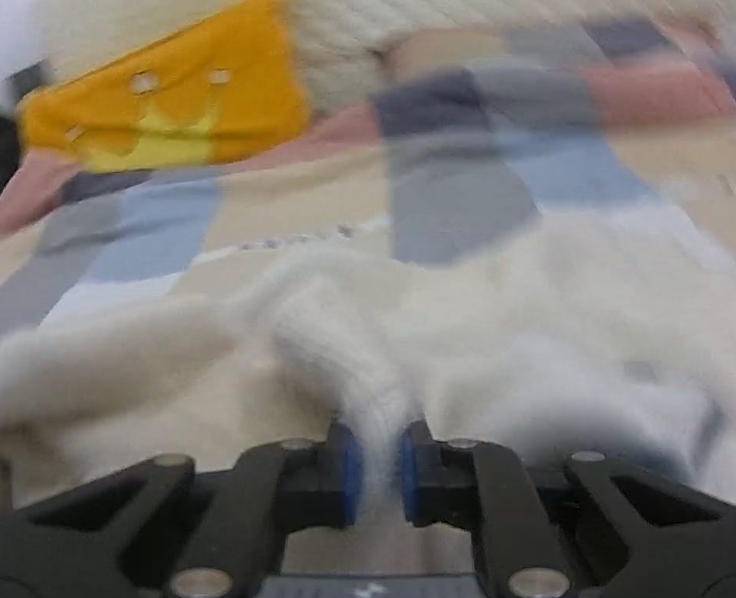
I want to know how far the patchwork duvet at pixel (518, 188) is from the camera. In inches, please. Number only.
27.1
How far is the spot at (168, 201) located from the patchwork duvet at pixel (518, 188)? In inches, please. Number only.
20.1
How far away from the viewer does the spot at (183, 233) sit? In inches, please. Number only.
30.1
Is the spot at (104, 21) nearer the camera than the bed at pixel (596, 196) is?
No.
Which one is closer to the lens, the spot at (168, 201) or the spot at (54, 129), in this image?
spot at (168, 201)
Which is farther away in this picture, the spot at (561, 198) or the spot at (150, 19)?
spot at (150, 19)
